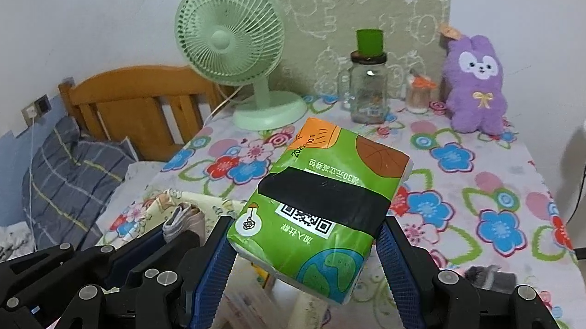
Input: If the camera may only move in a straight line, which of the green tissue pack or the green fan is the shorter trip to bump?
a) the green tissue pack
b) the green fan
Output: a
Input: Cropping slivers off the image's upper edge, which object is lost sooner, the green tissue pack or the green fan?
a) the green fan
b) the green tissue pack
Output: a
